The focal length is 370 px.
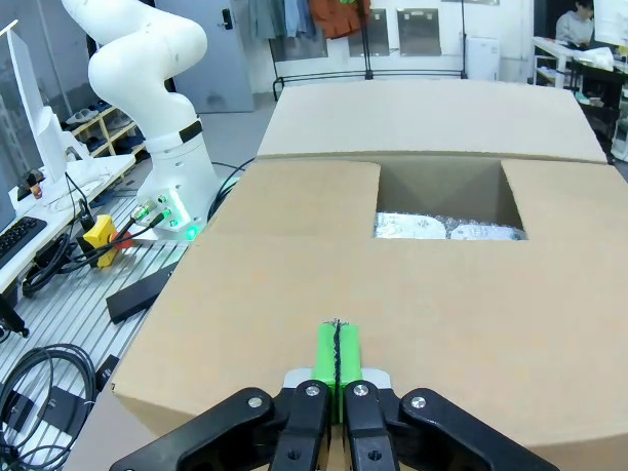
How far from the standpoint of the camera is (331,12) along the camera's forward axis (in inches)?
127.60

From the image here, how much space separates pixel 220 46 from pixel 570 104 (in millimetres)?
3759

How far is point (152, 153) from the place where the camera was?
25.23 inches

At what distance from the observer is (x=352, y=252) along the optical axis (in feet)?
0.70

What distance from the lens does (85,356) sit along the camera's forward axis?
477 mm

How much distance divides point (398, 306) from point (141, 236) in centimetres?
66.2

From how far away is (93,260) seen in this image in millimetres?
639

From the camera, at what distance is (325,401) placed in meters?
0.10

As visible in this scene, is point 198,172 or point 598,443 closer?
point 598,443

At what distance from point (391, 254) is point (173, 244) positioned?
1.896ft

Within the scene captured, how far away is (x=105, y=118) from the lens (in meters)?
2.77

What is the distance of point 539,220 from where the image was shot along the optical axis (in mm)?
219

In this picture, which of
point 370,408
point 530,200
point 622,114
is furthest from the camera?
point 622,114

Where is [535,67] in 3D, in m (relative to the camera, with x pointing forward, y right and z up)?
(2.615, 1.923, 1.483)

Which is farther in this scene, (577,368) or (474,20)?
(474,20)

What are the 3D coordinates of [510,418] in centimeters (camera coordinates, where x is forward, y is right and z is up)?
(12.1, 7.8, -7.3)

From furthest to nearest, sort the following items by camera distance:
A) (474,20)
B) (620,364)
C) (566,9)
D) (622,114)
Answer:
(474,20) → (566,9) → (622,114) → (620,364)

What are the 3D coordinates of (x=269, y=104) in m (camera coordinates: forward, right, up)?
(3.887, -0.489, 1.435)

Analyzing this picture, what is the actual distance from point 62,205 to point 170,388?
0.87 metres

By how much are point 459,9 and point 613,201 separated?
396.1 cm

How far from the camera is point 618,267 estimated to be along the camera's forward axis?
0.17 m

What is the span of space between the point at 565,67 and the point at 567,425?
2947 mm

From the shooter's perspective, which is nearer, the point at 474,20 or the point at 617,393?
the point at 617,393
